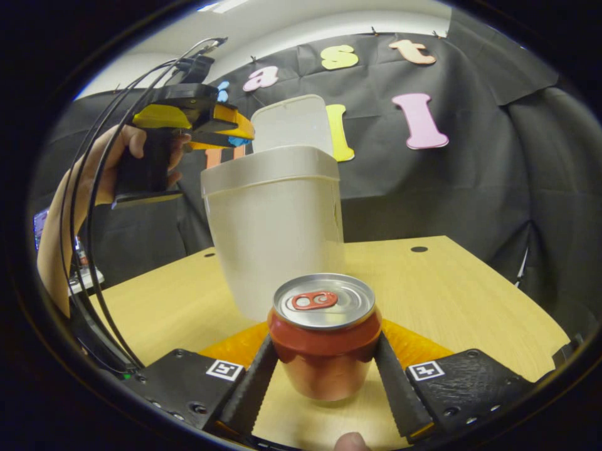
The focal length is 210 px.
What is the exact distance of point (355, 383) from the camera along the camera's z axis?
0.092 metres

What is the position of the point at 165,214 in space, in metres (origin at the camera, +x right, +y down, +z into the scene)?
(-0.859, -0.086, 1.045)

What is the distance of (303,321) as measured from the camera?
8.5 cm

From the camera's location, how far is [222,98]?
0.923 meters

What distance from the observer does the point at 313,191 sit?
25.6 cm

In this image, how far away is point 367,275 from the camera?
0.449 m

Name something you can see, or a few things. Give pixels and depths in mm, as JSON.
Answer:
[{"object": "pop can", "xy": [324, 341], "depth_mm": 79}, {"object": "tabletop", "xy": [457, 295], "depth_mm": 259}]

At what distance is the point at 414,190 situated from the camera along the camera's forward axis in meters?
0.636

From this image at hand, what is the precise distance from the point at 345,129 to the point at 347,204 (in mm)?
350

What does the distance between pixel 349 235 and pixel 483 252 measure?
0.591 m

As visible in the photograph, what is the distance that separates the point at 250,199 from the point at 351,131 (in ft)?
2.085

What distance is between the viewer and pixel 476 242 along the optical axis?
562mm

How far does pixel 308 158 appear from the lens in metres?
0.242

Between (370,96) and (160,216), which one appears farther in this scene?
(160,216)

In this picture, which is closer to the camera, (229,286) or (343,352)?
(343,352)

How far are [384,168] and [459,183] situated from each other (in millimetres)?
302

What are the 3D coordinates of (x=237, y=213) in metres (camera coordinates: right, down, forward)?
(-0.091, -0.020, 0.273)

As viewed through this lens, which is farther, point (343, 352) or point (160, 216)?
point (160, 216)
